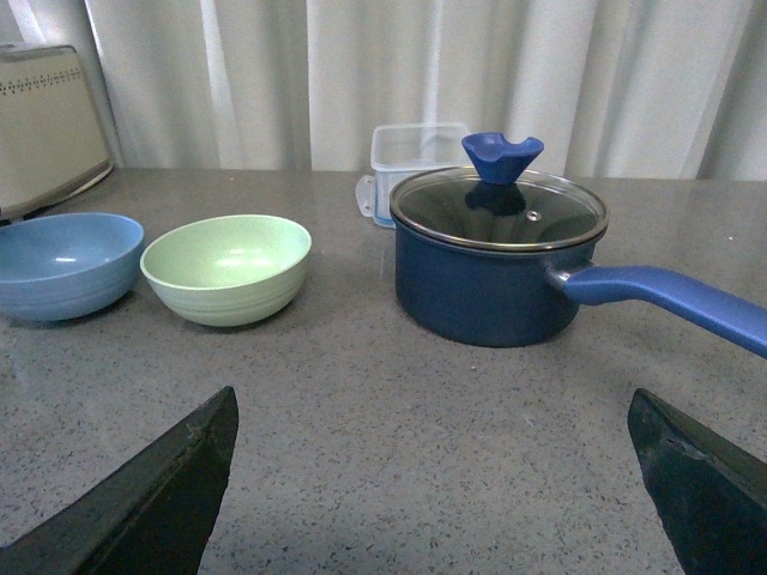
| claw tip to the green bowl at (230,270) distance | 14.5 inches |
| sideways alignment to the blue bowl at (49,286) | Left by 9.9 inches |
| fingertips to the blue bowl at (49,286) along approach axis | 8.8 inches |
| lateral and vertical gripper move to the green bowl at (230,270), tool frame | Left by 5.9 inches / down by 5.1 inches |
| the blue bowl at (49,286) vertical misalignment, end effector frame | Down by 3.9 inches |
